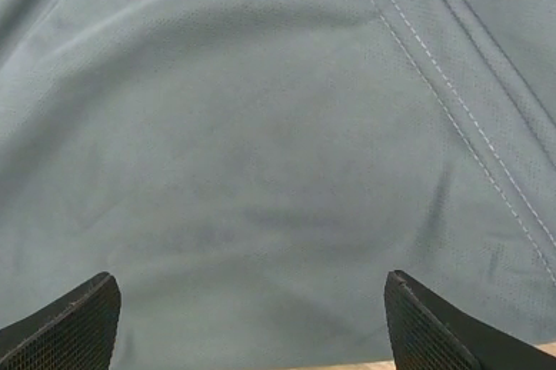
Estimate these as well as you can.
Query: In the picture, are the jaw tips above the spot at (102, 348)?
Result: yes
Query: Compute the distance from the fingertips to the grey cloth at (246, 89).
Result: 0.098 m
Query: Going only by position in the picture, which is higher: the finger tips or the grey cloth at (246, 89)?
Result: the grey cloth at (246, 89)
